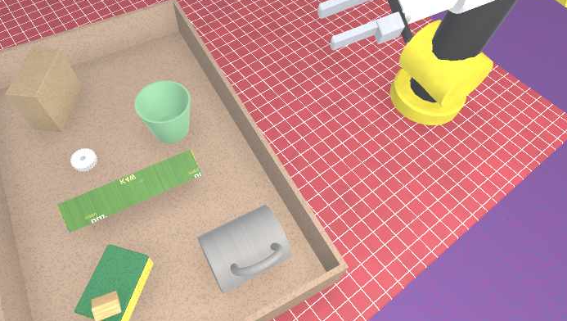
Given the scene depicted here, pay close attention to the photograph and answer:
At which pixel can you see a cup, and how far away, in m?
(164, 108), 0.668 m

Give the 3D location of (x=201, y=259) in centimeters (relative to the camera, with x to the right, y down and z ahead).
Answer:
(-12.1, 14.5, 55.6)

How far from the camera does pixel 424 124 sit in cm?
71.1

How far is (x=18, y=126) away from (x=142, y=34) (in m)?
0.287

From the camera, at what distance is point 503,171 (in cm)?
67.5

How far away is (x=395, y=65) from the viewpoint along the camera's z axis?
31.20 inches

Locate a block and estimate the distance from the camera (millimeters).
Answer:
[105,306], 454 millimeters

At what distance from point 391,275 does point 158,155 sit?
418 millimetres

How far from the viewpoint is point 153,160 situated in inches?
25.04

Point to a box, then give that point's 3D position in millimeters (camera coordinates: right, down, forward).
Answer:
[128, 191], at (-205, 41, 497)

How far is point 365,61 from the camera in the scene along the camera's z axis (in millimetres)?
793

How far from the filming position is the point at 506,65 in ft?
7.109

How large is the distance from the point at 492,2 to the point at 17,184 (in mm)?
757

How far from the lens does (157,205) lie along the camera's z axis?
1.951 feet

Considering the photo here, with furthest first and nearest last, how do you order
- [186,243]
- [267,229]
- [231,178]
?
[231,178]
[186,243]
[267,229]

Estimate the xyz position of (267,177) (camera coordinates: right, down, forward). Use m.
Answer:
(-0.026, 0.028, 0.635)

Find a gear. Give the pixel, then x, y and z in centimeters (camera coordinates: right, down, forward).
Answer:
(87,157), at (-32.5, -0.5, 61.8)

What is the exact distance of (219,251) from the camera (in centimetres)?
48.1

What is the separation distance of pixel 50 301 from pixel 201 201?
0.247m

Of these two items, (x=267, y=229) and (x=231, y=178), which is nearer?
(x=267, y=229)

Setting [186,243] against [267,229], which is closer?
[267,229]
